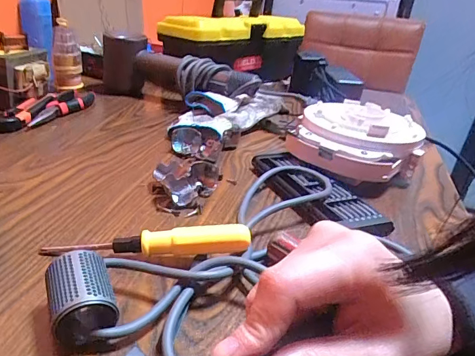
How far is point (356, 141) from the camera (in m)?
0.45
